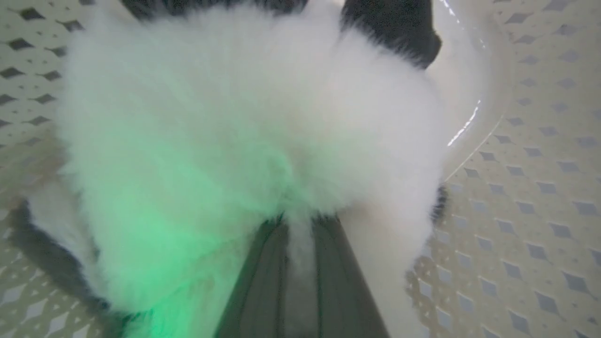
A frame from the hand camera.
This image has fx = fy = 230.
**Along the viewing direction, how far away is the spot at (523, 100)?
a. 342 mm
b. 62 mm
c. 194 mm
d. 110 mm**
d

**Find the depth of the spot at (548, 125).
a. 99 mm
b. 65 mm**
a

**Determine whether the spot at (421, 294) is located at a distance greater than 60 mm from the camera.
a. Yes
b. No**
a

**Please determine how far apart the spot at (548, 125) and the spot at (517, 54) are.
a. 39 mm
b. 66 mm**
a

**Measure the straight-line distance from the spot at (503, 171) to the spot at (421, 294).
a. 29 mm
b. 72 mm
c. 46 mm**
b

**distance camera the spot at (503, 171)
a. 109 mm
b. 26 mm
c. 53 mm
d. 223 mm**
a

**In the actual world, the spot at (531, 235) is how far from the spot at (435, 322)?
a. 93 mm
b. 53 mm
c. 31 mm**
b

